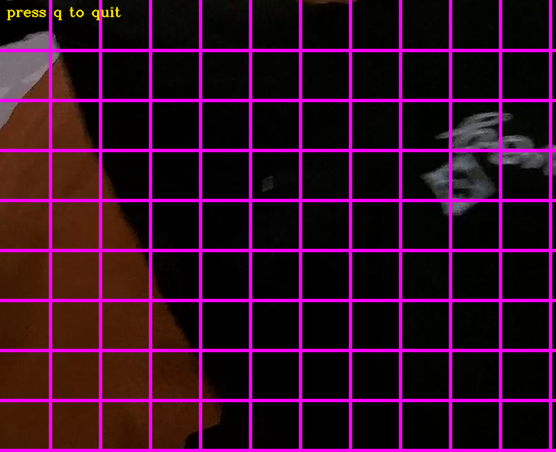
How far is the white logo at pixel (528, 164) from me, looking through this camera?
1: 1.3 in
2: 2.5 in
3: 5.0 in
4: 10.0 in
3
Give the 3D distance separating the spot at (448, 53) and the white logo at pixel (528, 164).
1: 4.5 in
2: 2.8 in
2
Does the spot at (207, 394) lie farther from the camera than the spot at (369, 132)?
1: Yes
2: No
2
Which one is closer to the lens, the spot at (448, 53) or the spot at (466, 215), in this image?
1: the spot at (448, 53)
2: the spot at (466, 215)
2
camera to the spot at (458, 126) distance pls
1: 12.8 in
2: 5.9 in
2
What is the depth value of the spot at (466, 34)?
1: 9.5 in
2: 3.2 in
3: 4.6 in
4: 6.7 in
4
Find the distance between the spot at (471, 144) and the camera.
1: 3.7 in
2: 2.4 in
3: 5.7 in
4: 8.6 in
3
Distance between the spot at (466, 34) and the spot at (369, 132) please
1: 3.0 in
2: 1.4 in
1
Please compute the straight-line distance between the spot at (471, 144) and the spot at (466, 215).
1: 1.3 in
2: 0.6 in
1
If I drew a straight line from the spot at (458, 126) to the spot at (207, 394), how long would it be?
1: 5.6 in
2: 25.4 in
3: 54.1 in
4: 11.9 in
1
